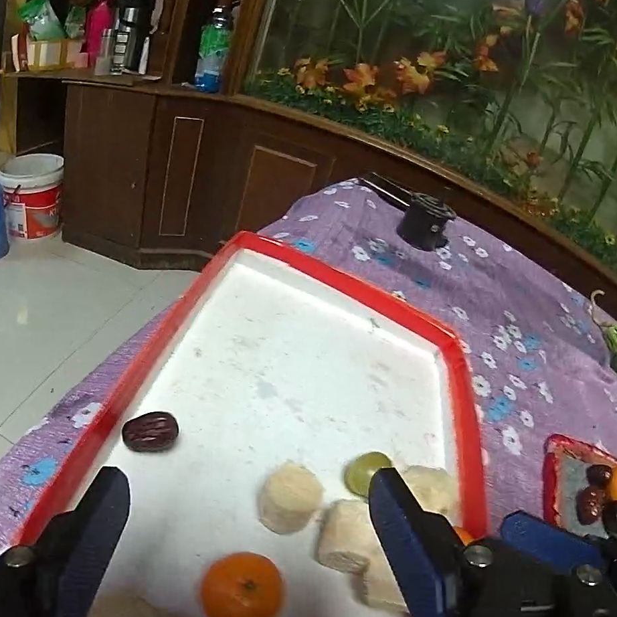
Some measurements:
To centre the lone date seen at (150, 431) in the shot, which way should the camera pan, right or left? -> Left.
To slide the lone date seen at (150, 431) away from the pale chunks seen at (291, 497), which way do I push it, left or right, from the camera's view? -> Left.
